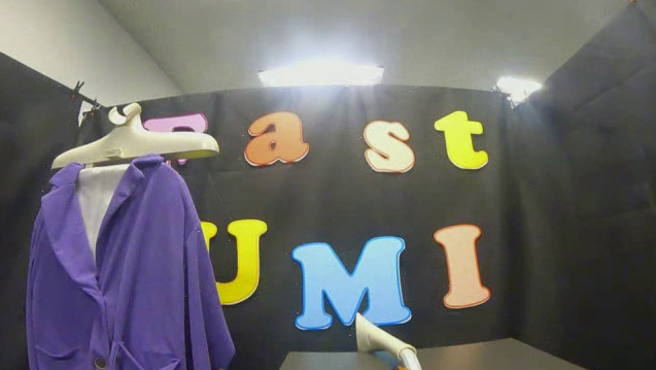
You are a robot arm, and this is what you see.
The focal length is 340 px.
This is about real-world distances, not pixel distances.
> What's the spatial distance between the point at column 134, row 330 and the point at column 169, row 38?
About 124.1in apart.
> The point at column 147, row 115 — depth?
It's 46.5in away.
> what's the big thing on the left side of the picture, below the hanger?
a purple jacket
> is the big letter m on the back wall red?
no, the letter m is blue.
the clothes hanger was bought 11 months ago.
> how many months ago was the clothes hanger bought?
the clothes hanger was bought 11 months ago.
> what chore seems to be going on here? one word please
steaming
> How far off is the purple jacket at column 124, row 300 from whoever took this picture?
It's roughly 15.7in from the lens.
